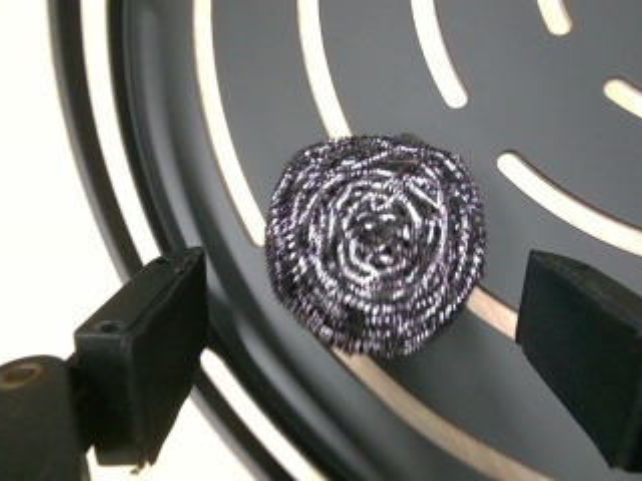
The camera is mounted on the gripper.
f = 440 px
Range to the round steel scourer? Give it in metres.
0.106m.

need width of the round steel scourer
Give it in metres.
0.055m.

